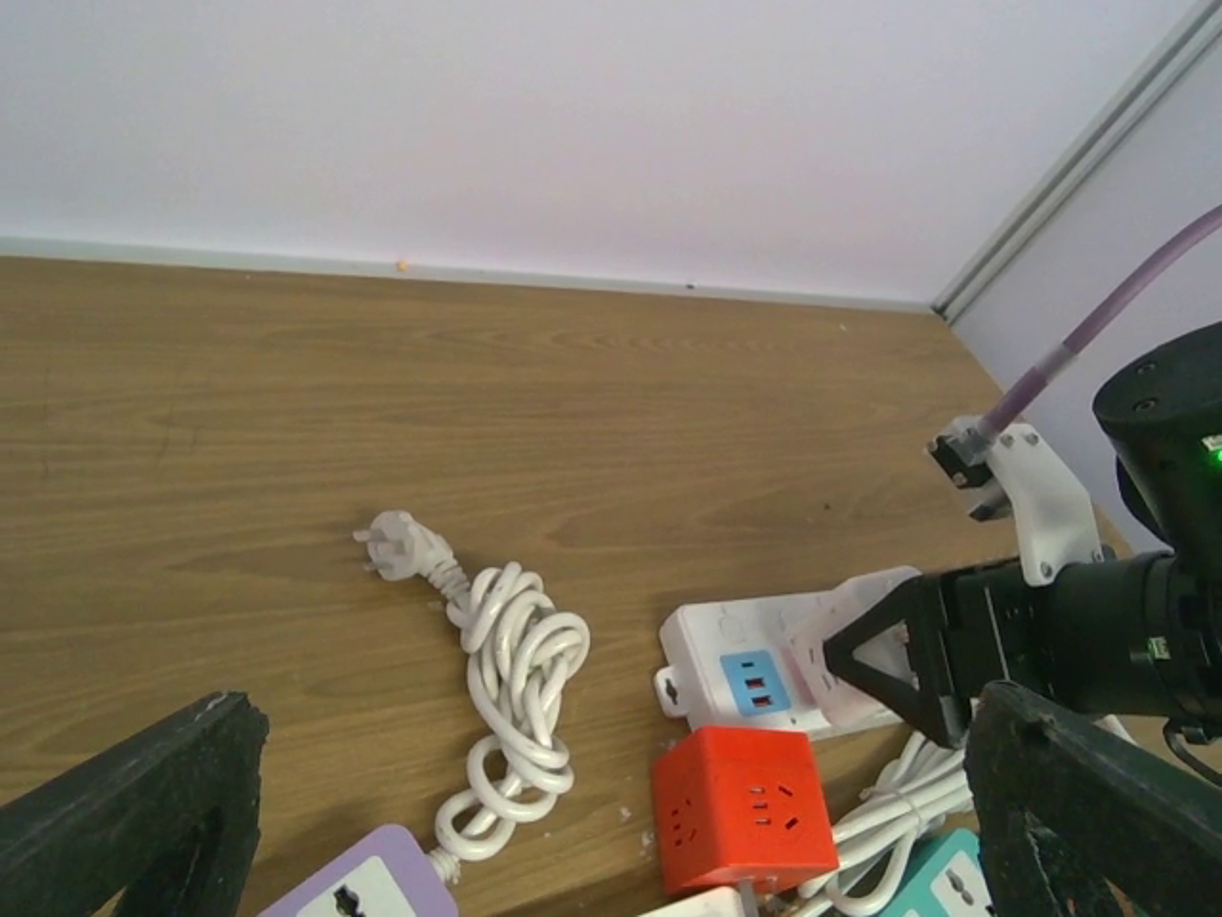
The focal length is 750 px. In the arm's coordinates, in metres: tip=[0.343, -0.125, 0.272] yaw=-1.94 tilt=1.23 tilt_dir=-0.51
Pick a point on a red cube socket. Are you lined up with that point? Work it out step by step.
Red cube socket: at (739, 810)
Spot straight below the gripper: below the image
Gap right in the image: about 0.137 m
Gap up in the image: about 0.069 m
Image right, in the arm's axes = (cos(yaw), sin(yaw)) = (cos(-1.94), sin(-1.94)) = (-0.361, -0.933)
Image up, in the arm's axes = (-sin(yaw), cos(yaw)) = (0.933, -0.361)
Move = gap right * image right + gap up * image up = 0.137 * (-0.361, -0.933) + 0.069 * (0.933, -0.361) = (0.015, -0.153) m
Target = tip + move = (0.343, -0.125) + (0.015, -0.153) = (0.358, -0.278) m
Length of the move = sqrt(0.015^2 + (-0.153)^2) = 0.154 m
Lined up (within 0.02 m)? 0.154 >= 0.02, so no
